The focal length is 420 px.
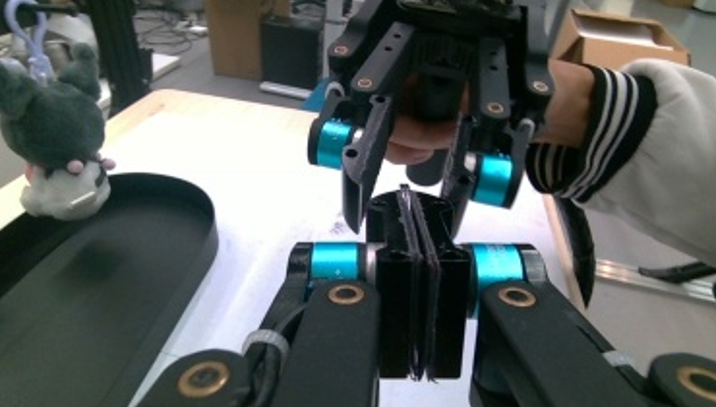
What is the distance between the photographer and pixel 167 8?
305.9 cm

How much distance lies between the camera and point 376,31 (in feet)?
0.604

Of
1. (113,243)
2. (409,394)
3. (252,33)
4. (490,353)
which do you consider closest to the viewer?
(490,353)

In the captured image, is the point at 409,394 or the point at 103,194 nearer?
the point at 409,394

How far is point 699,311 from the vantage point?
1247mm

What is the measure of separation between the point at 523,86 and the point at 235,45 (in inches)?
89.61

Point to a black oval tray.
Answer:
(99, 295)

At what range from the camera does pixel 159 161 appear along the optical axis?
47.2 centimetres

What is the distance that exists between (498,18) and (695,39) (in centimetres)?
419.6

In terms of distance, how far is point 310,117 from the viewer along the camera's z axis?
2.021 ft

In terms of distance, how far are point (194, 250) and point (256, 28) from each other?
199.9 cm

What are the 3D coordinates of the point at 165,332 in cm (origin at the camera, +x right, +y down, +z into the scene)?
(-13.4, 9.0, 29.2)

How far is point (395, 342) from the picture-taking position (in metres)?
0.080

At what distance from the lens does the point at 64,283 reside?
32.7 centimetres

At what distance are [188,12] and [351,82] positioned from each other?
340.7 centimetres

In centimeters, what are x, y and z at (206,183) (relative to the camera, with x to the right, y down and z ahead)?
(-16.2, -2.2, 44.9)

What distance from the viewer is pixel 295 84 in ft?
7.243

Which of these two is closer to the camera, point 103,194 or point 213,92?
point 103,194

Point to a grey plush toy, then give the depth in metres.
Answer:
[45,128], 0.295 metres
